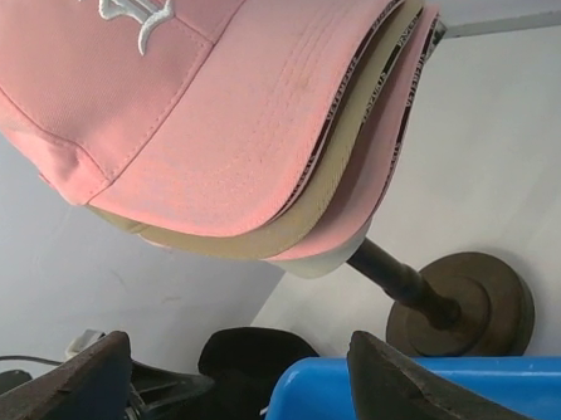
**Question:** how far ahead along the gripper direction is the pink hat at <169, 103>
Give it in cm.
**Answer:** ~13.5cm.

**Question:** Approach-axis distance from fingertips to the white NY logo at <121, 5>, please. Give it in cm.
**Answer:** ~15.7cm.

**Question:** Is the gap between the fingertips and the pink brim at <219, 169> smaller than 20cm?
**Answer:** Yes.

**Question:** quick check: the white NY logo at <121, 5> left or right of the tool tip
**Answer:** Left.

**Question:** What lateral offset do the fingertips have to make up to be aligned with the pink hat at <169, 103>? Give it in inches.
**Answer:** Left by 1.3in.

